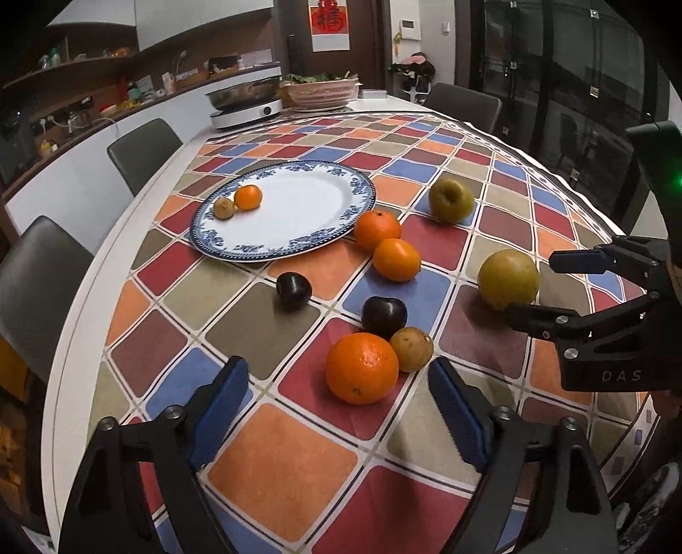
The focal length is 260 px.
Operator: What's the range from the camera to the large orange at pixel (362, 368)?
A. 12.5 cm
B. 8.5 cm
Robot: A.
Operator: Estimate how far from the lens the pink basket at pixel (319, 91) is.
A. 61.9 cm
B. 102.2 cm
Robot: A.
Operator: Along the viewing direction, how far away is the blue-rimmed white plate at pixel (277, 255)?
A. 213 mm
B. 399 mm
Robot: A.
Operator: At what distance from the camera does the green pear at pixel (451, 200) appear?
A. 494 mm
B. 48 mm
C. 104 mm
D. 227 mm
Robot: D.
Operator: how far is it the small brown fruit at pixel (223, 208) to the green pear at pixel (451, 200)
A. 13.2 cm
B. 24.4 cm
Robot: B.
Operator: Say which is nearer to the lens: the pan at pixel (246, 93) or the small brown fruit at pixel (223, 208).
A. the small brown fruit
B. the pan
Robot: A.
